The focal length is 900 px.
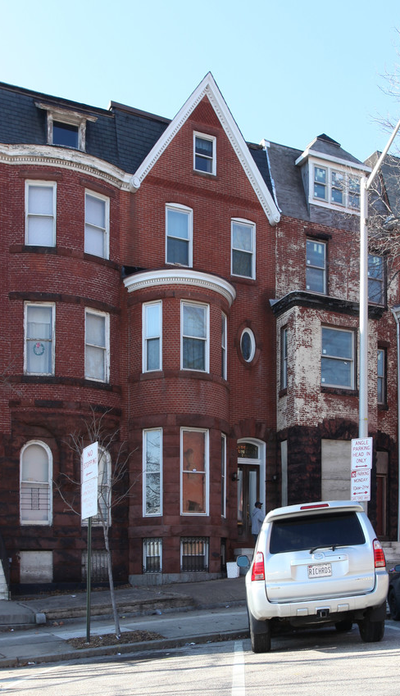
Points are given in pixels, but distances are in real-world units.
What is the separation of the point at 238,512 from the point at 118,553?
4.16m

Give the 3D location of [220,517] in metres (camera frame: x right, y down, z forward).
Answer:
(0.52, 4.36, 23.06)

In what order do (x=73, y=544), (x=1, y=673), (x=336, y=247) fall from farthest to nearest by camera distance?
(x=336, y=247) > (x=73, y=544) > (x=1, y=673)

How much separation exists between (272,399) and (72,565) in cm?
788

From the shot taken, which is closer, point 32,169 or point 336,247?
point 32,169

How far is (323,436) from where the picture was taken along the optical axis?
83.4 ft

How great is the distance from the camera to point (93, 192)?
23864 millimetres

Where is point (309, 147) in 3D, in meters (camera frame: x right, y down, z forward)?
(3.50, -6.40, 28.94)

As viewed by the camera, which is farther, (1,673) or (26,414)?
(26,414)

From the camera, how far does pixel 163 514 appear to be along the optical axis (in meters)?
22.3

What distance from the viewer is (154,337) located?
23.4 meters

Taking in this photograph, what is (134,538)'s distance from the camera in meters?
22.7

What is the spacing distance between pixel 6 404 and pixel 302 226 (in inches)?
436

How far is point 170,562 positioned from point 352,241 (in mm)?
12178

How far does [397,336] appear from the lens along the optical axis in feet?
93.4

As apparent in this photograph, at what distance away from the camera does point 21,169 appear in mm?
22912

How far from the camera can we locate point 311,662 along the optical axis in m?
9.90

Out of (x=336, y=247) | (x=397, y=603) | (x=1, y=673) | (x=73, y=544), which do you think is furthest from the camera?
(x=336, y=247)

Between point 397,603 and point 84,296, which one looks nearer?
point 397,603

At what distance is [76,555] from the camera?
21.8 meters

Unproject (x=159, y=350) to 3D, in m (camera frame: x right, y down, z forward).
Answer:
(-1.05, 0.05, 23.28)

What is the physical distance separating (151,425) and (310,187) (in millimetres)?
10159

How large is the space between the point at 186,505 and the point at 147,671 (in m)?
12.2
